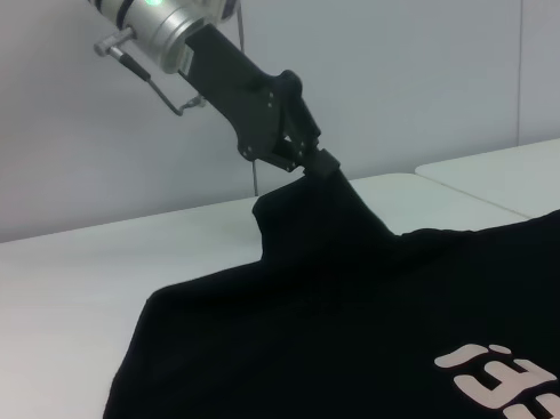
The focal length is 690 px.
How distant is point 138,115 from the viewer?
76.9 centimetres

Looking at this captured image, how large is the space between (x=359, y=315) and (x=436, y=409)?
116 millimetres

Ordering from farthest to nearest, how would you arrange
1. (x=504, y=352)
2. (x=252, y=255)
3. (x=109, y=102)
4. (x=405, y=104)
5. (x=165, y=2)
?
(x=405, y=104) → (x=109, y=102) → (x=252, y=255) → (x=165, y=2) → (x=504, y=352)

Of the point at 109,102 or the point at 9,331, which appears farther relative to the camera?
the point at 109,102

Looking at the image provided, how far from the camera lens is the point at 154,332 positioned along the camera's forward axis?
1.619ft

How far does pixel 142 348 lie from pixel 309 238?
162mm

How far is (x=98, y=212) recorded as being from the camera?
0.785 m

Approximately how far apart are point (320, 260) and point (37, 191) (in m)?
0.360

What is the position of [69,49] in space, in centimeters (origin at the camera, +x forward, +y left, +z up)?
(72.5, 21.7, 16.5)

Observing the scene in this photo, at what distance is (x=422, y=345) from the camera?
0.452m

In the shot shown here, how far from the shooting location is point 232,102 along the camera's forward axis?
0.533m

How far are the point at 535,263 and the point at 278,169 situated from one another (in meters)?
0.364

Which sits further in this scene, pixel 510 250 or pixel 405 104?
pixel 405 104

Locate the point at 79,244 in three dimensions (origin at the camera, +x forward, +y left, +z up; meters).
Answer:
(0.710, 0.201, -0.035)

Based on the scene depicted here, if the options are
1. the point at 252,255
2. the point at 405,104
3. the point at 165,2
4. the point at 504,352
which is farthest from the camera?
the point at 405,104

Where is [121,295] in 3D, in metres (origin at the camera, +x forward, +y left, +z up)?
(0.581, 0.130, -0.070)

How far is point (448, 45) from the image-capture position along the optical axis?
0.870 metres

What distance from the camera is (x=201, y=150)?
0.803 meters

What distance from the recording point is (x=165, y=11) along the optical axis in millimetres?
527

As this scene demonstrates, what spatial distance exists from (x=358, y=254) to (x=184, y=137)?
1.022 feet

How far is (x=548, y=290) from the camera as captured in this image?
20.13 inches

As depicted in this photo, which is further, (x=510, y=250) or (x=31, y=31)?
(x=31, y=31)

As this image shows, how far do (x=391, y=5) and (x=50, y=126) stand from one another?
16.38 inches
